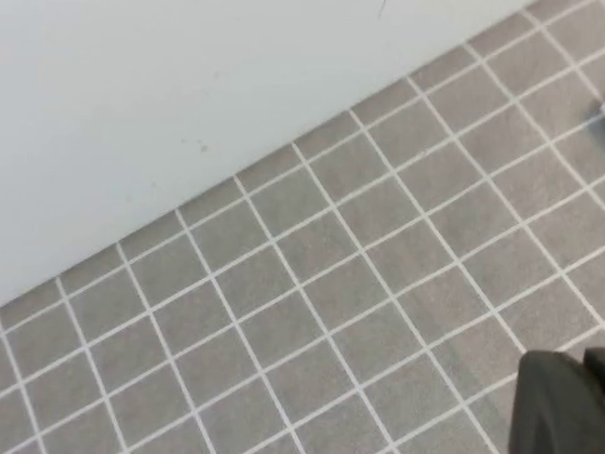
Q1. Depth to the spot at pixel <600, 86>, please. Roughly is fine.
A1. about 58 centimetres

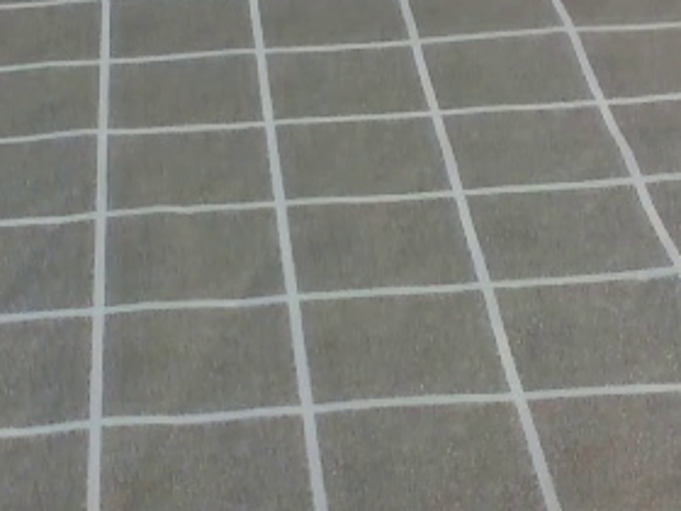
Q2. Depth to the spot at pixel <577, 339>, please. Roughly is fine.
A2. about 38 centimetres

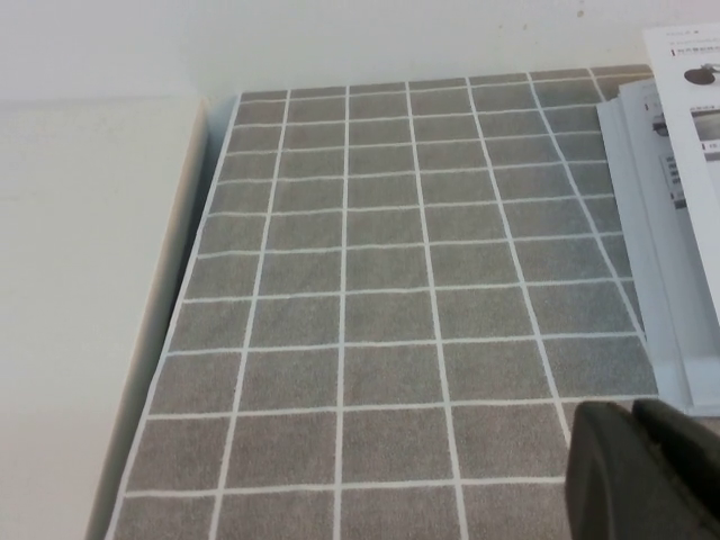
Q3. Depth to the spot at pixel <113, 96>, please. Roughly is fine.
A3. about 61 centimetres

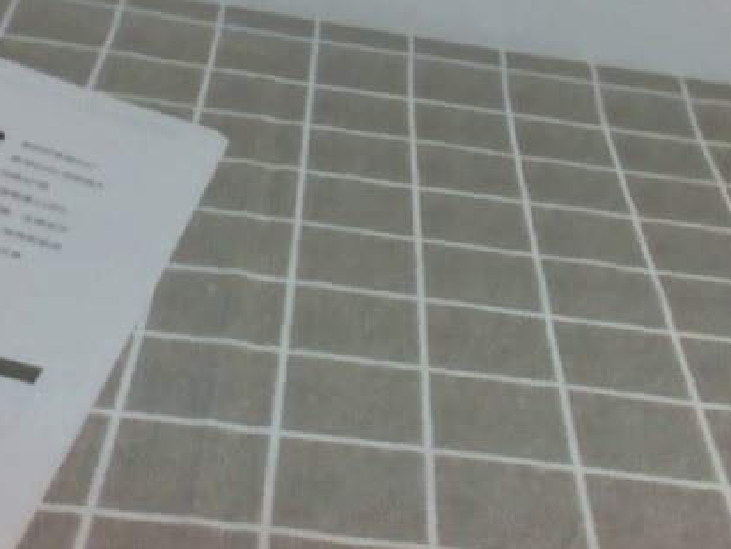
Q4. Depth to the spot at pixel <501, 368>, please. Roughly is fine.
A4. about 38 centimetres

